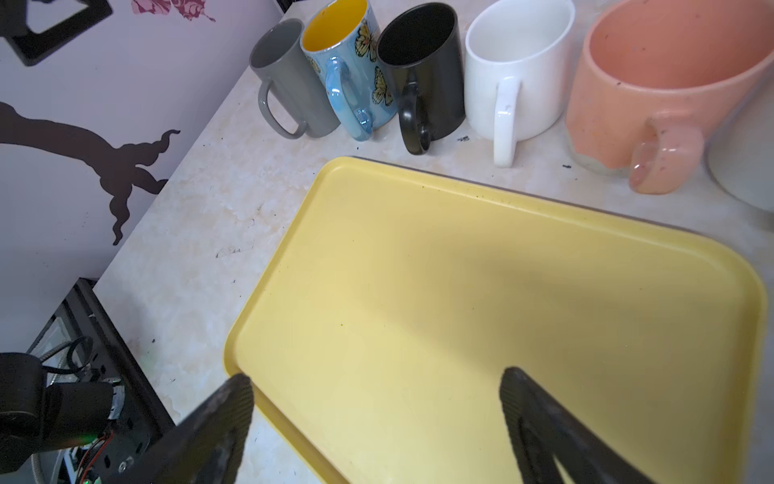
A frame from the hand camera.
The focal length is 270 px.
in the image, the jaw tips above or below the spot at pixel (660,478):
above
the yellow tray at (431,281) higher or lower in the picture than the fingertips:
higher
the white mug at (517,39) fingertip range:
12 inches
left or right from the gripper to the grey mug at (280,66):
left
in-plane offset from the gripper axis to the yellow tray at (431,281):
2 inches right and 3 inches down
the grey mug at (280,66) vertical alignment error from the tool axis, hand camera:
4 inches up
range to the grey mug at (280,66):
12 inches
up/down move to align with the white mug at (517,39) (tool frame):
5 inches up
